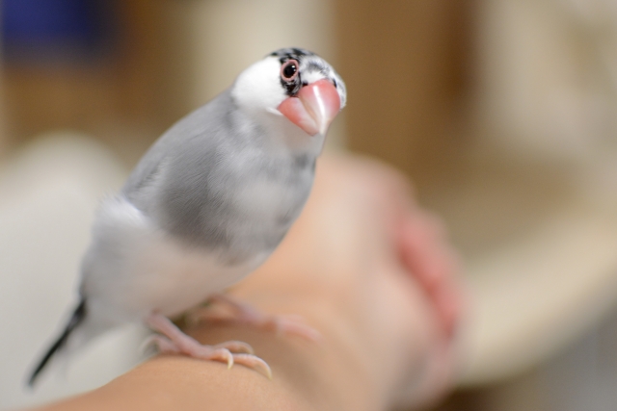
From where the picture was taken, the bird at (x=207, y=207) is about 0.236 m away.
